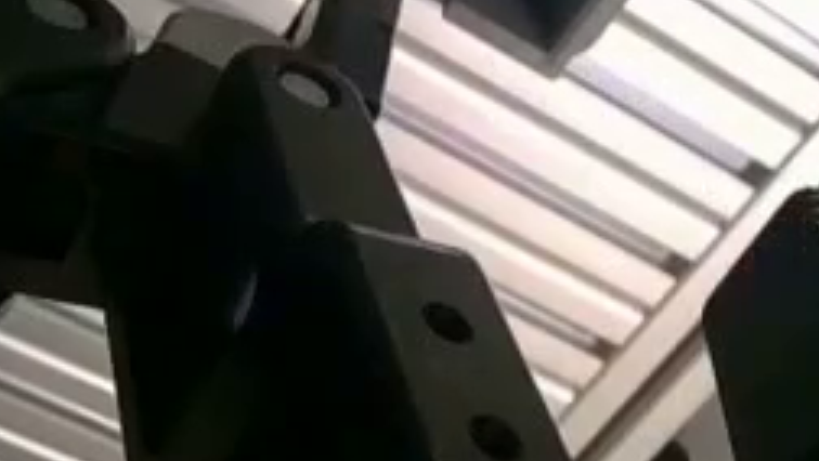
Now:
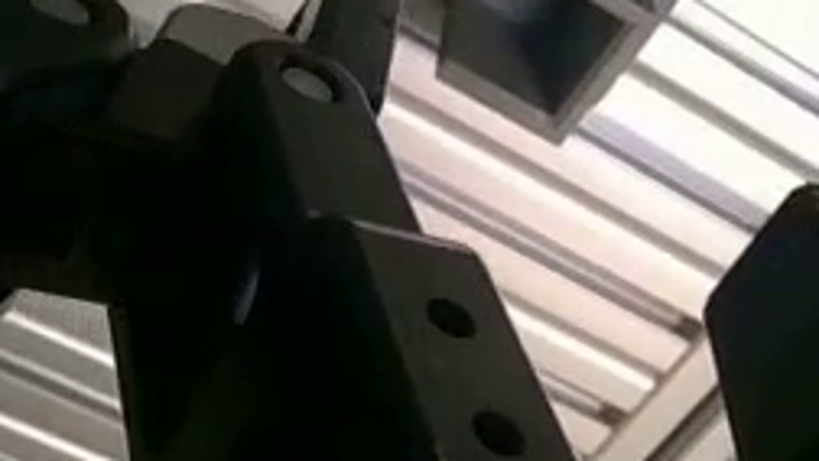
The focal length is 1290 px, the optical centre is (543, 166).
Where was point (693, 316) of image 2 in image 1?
[680, 258]
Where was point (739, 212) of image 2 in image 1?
[720, 154]
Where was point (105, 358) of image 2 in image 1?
hidden
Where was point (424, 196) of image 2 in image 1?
[426, 142]
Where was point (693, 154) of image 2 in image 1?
[678, 98]
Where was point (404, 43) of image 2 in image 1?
out of view
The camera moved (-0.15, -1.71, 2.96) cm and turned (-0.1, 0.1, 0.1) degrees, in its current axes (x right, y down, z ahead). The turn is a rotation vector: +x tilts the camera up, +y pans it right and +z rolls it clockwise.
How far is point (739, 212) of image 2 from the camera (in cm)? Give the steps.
In image 1: (720, 154)
Lens distortion: small
Without the rotation = (720, 154) rotated by (0.1, -0.1, -0.1) degrees = (718, 151)
Disparity in y = 151 - 212 = -61 px
Pixels from centre = 151 - 166 = -15 px
Depth = (focal length * move down - pixels from centre * move ahead) / disparity = (1290 * (-1.71) - (-15) * 2.96) / (-61) = (-2205.9 - (-44.4)) / (-61) = -2161.5 / (-61) = 35.4 cm
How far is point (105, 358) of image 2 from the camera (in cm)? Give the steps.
In image 1: hidden, so can't triangulate
Depth by eye ~ 37.7 cm
